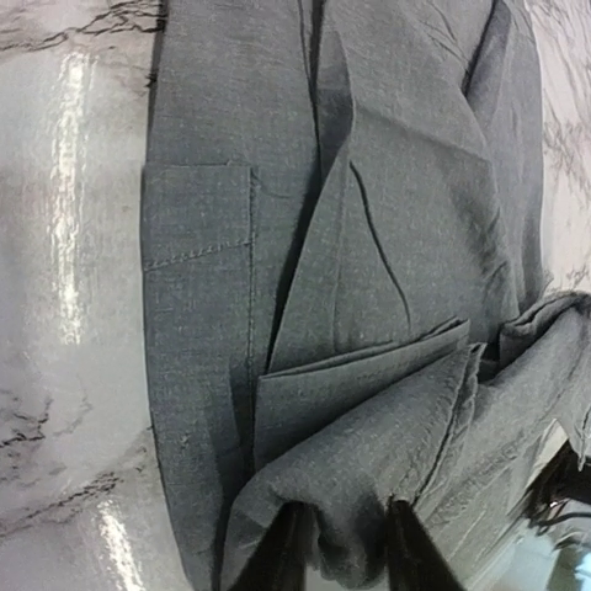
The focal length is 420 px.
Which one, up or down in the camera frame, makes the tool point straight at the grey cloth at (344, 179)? up
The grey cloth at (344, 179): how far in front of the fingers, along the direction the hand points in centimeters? 7.8
